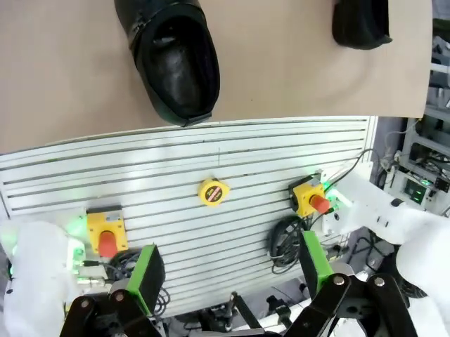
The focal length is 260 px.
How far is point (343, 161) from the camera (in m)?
0.690
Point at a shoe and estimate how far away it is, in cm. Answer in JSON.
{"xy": [360, 20], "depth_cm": 31.8}
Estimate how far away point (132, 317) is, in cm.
8.4
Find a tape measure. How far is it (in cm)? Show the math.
Location: (213, 191)
Opposite edges: (200, 184), (222, 199)
Apparent span = sqrt((222 - 200)^2 + (199 - 184)^2) = 27 px
Actual span ≈ 5.8 cm
Distance = focal length * actual span / apparent span = 260 * 5.8 / 27 = 55.9 cm
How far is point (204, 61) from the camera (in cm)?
24.5
